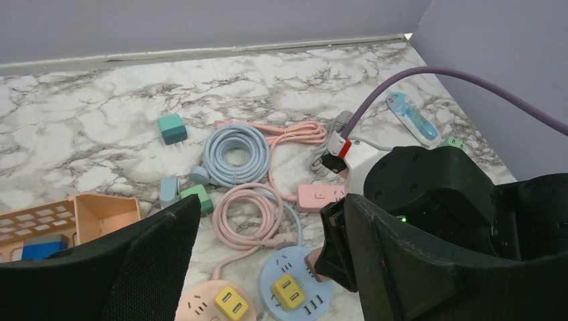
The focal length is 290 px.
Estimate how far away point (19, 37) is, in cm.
51.6
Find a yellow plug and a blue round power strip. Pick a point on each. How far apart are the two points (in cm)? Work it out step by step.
Yellow plug: at (287, 291), depth ~ 37.1 cm
Blue round power strip: at (287, 263), depth ~ 43.3 cm
Gap in the image plane ~ 1.4 cm
Depth gap = 43.3 - 37.1 = 6.2 cm
Total distance = sqrt(gap in the image plane**2 + depth gap**2) = sqrt(1.4**2 + 6.2**2) = 6.4 cm
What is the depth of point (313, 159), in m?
0.536
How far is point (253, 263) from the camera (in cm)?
45.1
